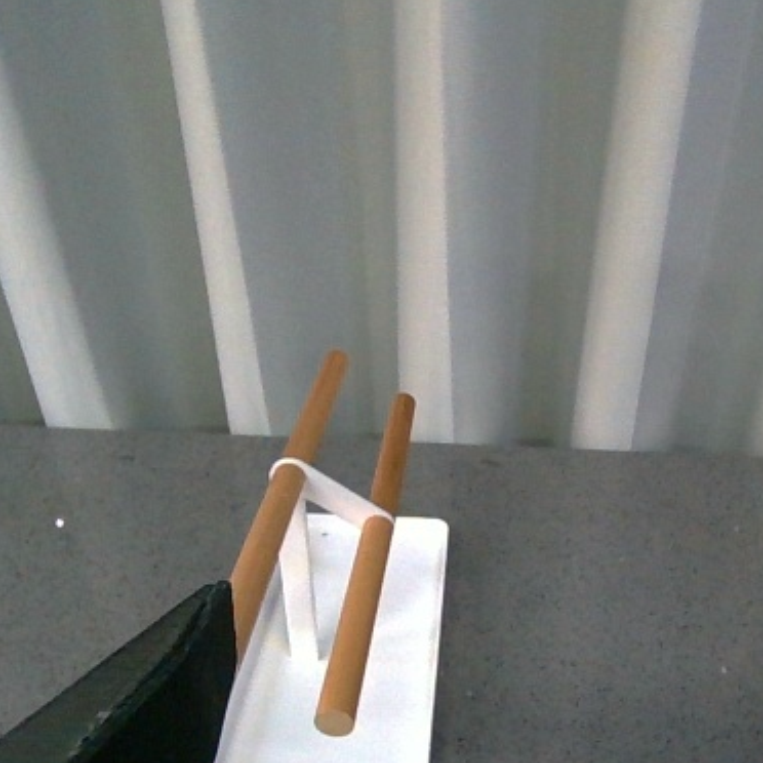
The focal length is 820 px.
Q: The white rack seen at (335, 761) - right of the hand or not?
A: No
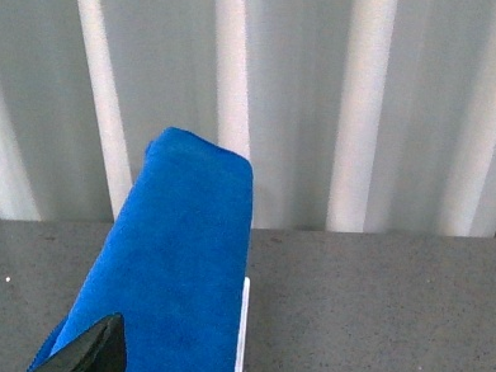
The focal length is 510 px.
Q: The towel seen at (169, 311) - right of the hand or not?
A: No
